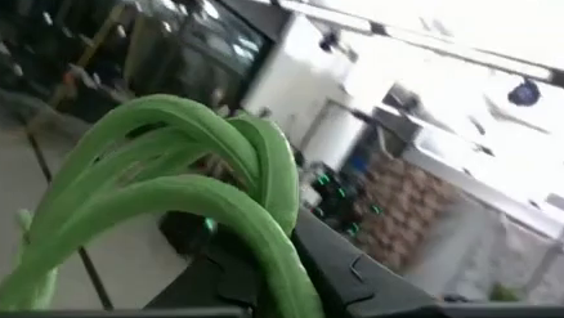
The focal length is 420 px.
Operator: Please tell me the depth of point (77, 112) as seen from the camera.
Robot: 4.16 meters.
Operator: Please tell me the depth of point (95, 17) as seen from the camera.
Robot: 3.94 meters.
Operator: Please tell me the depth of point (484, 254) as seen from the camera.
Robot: 3.76 meters.
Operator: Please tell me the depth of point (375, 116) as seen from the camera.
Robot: 4.59 meters.
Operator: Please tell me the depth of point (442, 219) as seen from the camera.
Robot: 3.95 meters.
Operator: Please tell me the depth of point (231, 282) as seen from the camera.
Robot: 0.07 meters.
